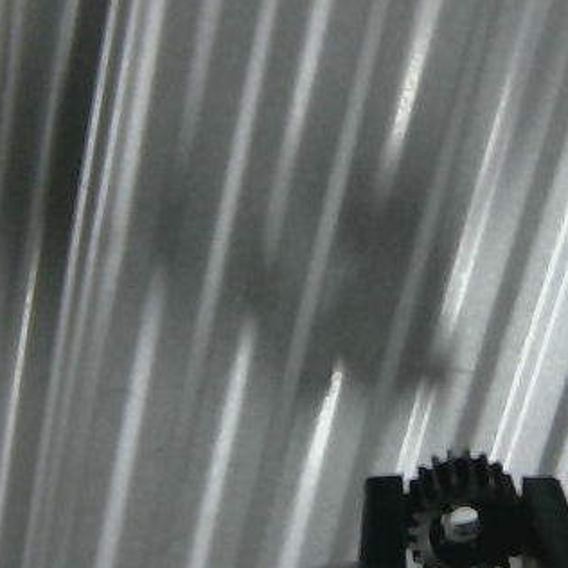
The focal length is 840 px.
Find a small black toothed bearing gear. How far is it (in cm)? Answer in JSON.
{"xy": [462, 498], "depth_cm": 14.4}
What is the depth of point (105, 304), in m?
0.171
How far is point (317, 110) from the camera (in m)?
0.163
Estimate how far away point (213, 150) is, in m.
0.164
